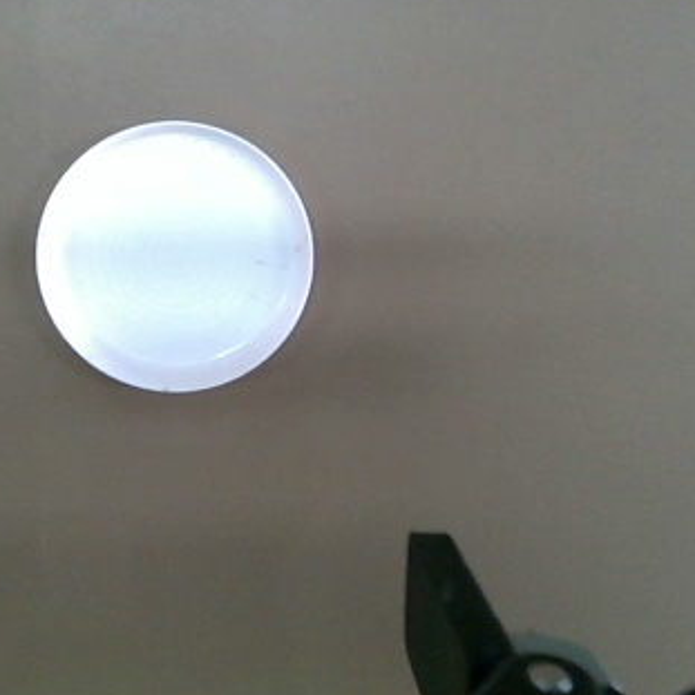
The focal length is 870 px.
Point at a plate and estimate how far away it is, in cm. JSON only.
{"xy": [173, 240], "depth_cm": 59.3}
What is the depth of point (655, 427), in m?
0.627
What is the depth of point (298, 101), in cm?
58.0
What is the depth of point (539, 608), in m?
0.650
